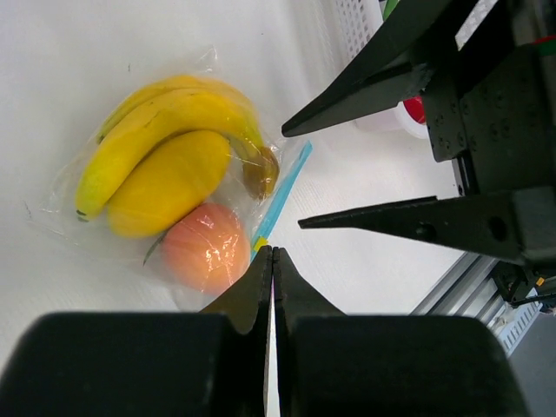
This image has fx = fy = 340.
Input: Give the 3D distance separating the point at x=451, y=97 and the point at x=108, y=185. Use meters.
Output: Approximately 0.224 metres
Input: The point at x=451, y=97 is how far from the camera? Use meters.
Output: Approximately 0.146 metres
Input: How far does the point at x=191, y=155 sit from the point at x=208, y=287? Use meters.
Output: Approximately 0.108 metres
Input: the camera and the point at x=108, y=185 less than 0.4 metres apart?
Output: Yes
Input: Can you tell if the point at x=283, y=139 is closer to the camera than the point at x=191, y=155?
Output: No
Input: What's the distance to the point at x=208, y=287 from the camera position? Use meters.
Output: Approximately 0.273 metres
